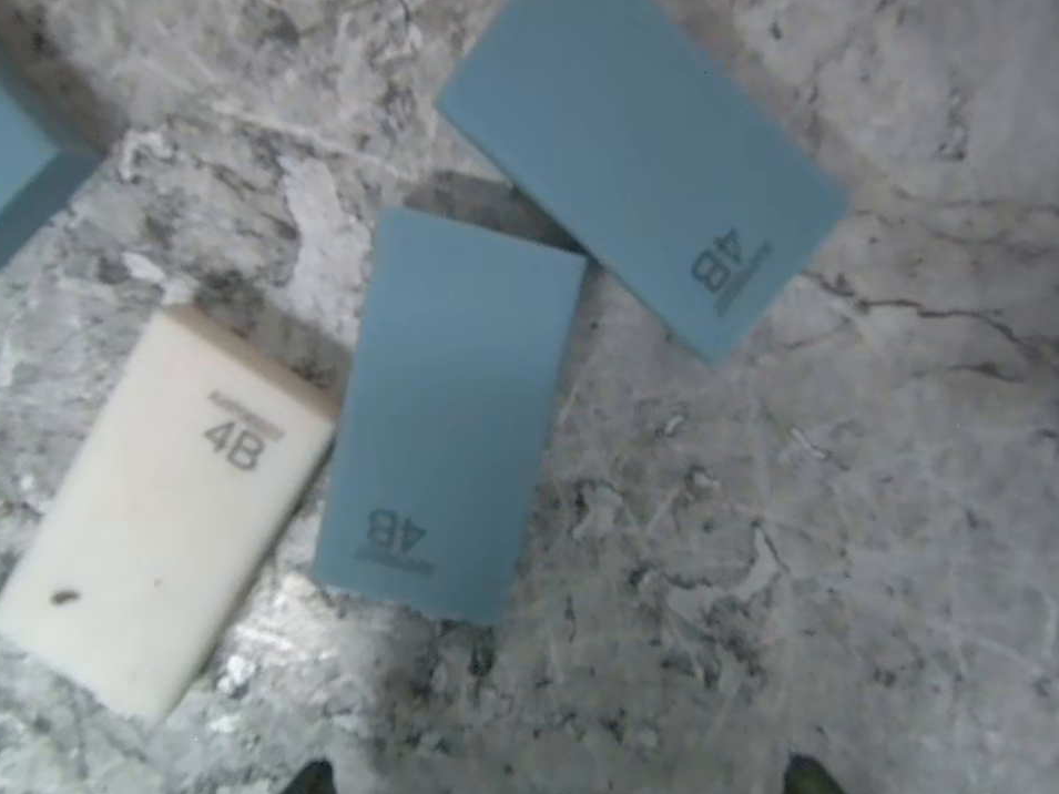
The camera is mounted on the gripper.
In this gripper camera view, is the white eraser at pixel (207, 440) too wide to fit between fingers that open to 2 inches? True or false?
false
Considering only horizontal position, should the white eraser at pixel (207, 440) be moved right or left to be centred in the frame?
right
